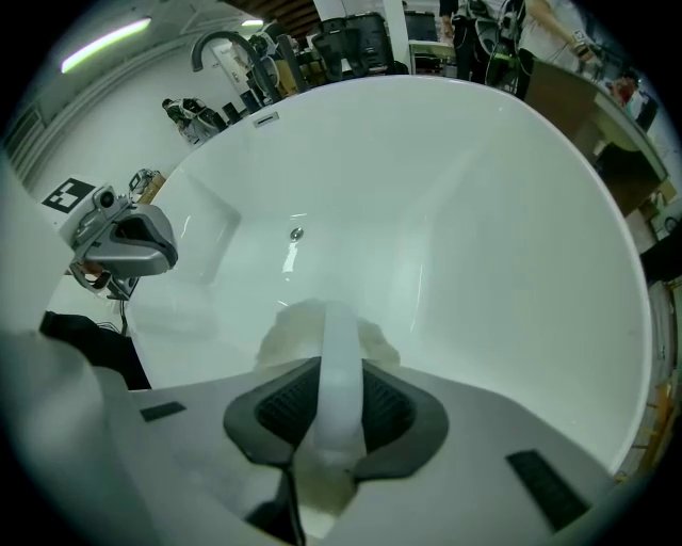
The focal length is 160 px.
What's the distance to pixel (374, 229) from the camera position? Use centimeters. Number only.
58.5
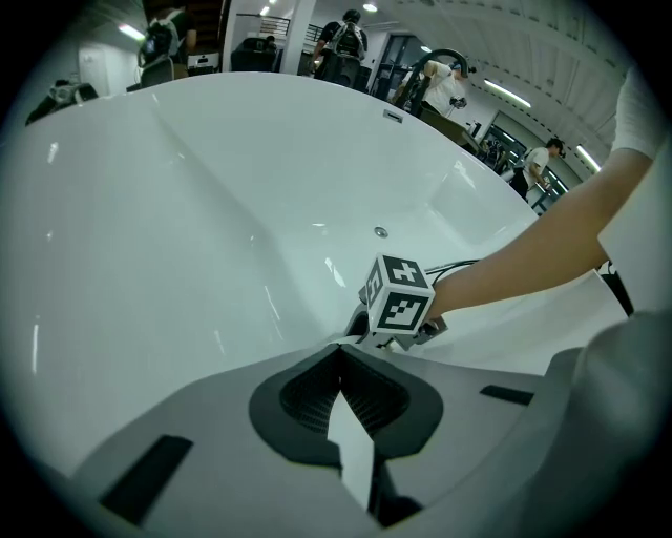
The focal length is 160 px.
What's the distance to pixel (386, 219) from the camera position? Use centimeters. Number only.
75.6
